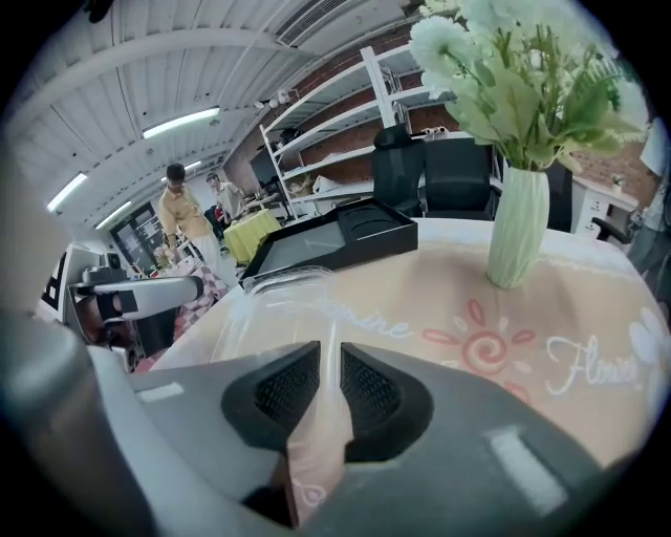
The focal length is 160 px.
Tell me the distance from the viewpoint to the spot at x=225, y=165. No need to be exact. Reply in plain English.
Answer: The spot at x=225, y=165 is at a depth of 4.7 metres.
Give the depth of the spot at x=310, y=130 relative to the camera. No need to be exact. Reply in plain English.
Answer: The distance from the camera to the spot at x=310, y=130 comes out to 1.6 metres.
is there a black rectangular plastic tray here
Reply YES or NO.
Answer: YES
